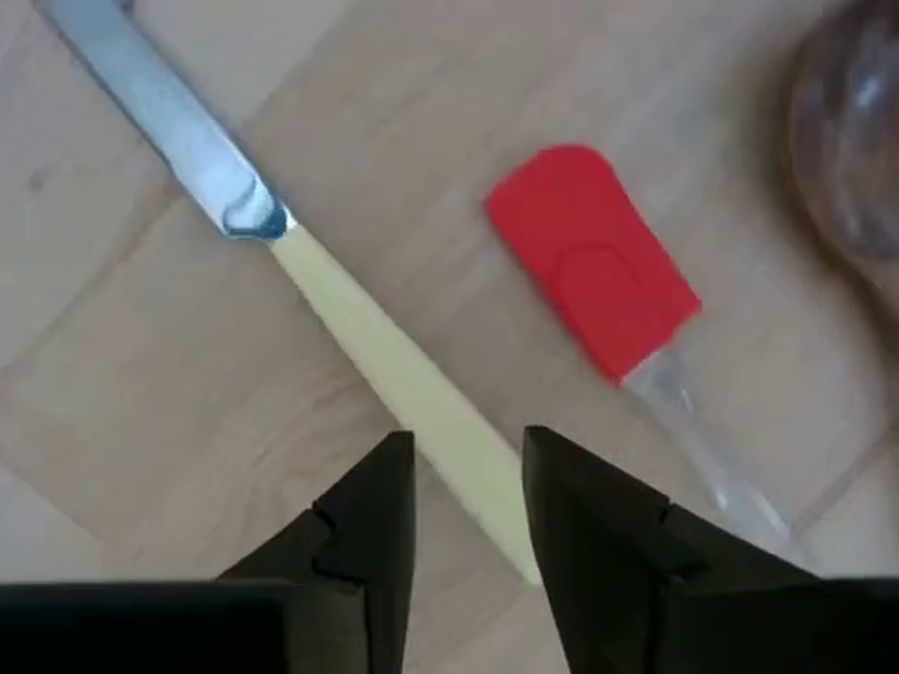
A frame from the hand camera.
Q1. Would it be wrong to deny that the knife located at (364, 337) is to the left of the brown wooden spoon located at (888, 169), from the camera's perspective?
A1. Yes.

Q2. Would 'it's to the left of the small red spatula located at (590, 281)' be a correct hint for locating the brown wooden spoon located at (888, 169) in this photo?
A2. No.

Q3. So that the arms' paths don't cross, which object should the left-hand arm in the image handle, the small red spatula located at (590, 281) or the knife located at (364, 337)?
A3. The knife.

